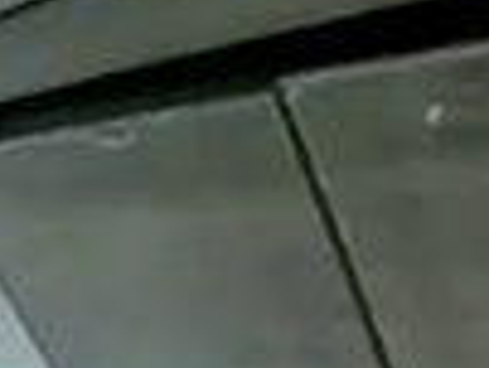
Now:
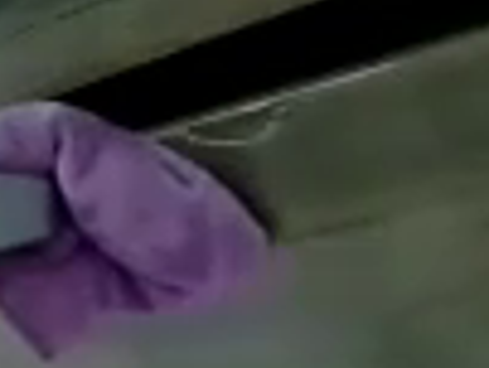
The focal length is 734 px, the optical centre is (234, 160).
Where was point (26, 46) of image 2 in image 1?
[5, 61]
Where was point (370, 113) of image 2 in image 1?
[185, 137]
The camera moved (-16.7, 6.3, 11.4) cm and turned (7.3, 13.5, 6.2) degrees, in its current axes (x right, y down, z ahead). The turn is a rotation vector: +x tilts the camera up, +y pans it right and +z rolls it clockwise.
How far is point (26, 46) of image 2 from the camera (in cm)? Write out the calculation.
In image 1: (5, 61)
Lens distortion: too large to triangulate
Depth ≈ 30.5 cm
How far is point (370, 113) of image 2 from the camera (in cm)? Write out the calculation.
In image 1: (185, 137)
Lens distortion: small
Corrected for the turn = (185, 137) rotated by (-7.3, -13.5, -6.2) degrees = (7, 248)
Disparity in x = 7 − 370 = -363 px
Pixels from centre = 7 − 234 = -227 px
Depth = (focal length × move right − pixels from centre × move ahead) / disparity = (734 × (-16.7) − (-227) × 11.4) / (-363) = (-12257.8 − (-2587.8)) / (-363) = -9670 / (-363) = 26.6 cm
